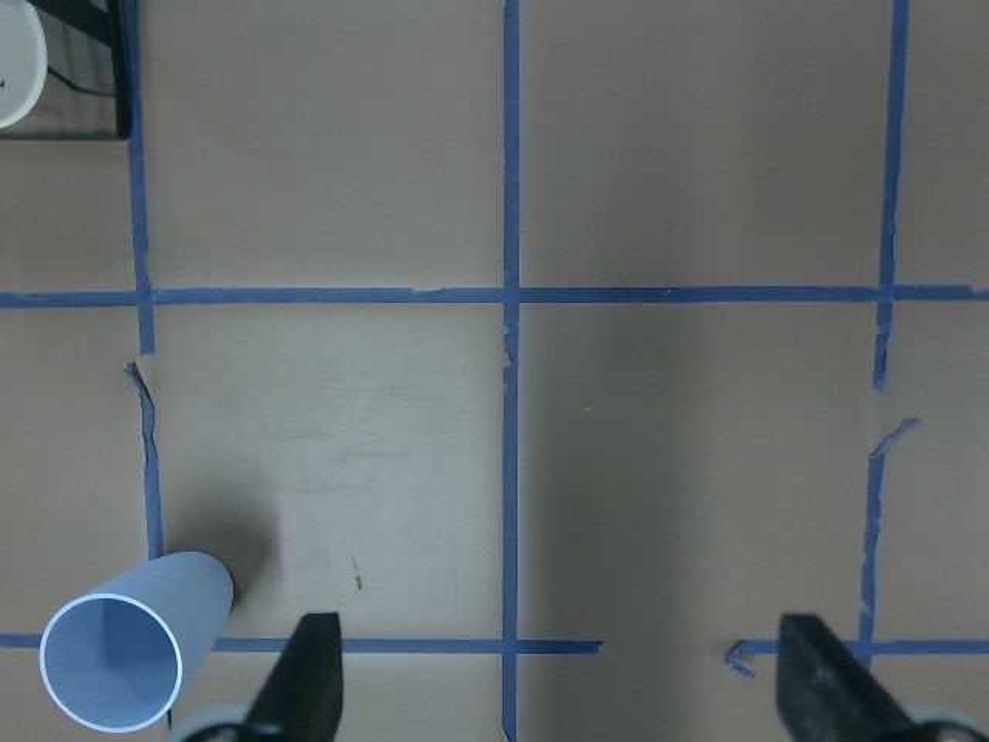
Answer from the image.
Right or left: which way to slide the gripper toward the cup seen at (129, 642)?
left
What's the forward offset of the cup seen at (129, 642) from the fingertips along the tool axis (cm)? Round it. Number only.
27
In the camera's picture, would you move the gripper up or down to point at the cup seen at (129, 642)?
down
